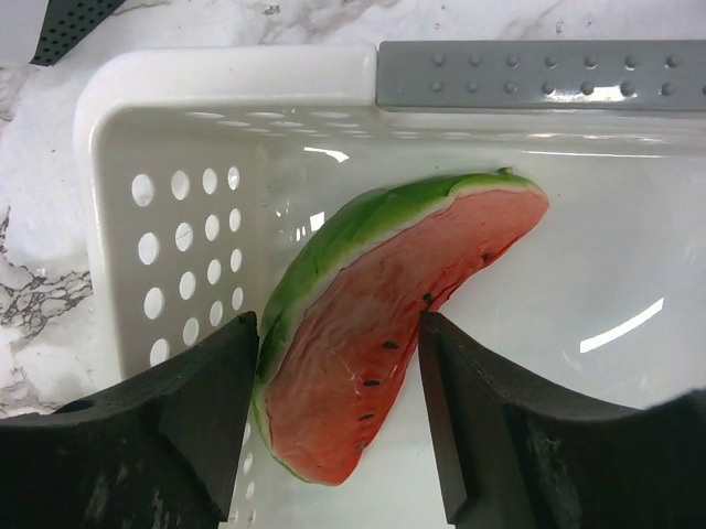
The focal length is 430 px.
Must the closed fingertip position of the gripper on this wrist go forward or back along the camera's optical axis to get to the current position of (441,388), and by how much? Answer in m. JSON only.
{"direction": "back", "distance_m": 0.042}

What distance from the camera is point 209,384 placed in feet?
0.317

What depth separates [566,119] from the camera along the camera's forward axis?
0.293ft

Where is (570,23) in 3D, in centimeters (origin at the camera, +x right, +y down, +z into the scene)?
(7.1, -8.1, 14.2)

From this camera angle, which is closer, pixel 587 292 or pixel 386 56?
pixel 386 56

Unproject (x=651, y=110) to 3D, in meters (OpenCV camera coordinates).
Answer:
(0.051, -0.027, 0.073)

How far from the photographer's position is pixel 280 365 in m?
0.139

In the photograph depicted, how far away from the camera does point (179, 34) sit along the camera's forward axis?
16.3 cm

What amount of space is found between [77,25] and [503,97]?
0.549ft

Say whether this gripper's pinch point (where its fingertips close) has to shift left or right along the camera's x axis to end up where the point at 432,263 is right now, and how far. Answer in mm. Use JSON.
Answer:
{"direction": "right", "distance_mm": 31}

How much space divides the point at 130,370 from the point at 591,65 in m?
0.119

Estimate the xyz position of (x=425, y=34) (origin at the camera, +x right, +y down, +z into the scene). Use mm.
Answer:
(24, -81, 150)

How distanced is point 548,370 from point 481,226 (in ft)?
0.232

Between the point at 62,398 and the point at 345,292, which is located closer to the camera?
the point at 345,292

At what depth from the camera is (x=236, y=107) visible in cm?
8.6

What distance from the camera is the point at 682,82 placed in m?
0.070

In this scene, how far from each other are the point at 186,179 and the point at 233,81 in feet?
0.160

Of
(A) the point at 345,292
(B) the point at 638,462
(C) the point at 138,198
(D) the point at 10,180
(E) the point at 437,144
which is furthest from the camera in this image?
(D) the point at 10,180

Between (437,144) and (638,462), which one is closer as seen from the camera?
(638,462)

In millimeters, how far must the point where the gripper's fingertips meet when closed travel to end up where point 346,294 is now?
18

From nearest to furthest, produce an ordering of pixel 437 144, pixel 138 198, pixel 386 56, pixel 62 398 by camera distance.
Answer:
1. pixel 386 56
2. pixel 138 198
3. pixel 437 144
4. pixel 62 398

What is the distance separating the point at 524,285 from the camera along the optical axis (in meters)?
0.164

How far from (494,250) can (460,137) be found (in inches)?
1.62

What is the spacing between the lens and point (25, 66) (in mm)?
176

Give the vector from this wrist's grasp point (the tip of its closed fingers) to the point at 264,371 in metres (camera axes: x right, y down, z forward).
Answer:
(-0.024, 0.014, -0.009)

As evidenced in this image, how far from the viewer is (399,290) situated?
0.467ft

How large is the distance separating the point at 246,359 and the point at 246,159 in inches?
2.89
